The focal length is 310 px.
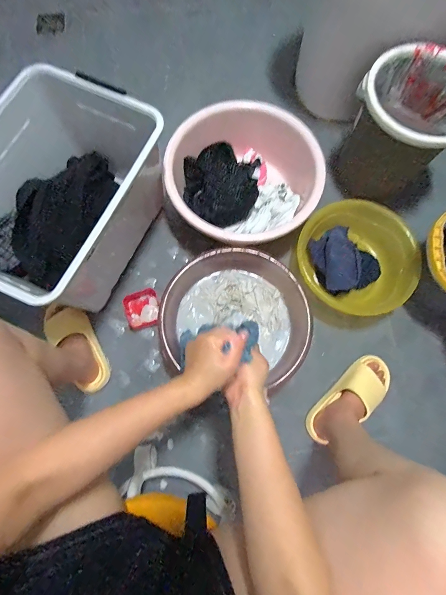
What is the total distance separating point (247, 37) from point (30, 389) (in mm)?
1340

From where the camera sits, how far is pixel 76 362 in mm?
722

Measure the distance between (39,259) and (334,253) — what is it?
0.736 metres

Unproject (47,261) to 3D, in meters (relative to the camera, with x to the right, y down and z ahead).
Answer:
(-0.424, -0.087, 0.742)

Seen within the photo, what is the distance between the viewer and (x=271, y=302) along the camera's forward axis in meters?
0.774

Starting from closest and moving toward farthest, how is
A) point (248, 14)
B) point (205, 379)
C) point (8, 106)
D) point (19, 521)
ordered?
point (19, 521) → point (205, 379) → point (8, 106) → point (248, 14)

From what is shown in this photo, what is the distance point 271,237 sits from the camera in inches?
28.67

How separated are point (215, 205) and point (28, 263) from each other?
1.535 feet

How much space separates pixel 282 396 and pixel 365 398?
0.216 metres

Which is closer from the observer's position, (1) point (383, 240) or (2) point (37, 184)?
(2) point (37, 184)

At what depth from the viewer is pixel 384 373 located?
2.475ft

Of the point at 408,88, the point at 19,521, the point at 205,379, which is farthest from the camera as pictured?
the point at 408,88

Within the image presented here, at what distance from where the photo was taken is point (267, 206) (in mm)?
813

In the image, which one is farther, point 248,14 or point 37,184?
point 248,14

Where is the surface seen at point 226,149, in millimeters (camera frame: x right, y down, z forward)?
(10, -400, 831)

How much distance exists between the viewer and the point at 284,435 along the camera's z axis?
0.810 meters

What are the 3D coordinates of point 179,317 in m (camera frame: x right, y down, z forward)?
(-0.108, 0.049, 0.755)

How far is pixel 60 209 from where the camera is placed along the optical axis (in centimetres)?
71.8

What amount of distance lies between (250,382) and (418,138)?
64.7 cm

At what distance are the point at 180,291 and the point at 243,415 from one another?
0.404 metres

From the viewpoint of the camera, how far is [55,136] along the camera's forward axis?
29.88 inches

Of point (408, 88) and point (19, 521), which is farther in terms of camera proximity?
point (408, 88)

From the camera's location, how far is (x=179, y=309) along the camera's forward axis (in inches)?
29.92
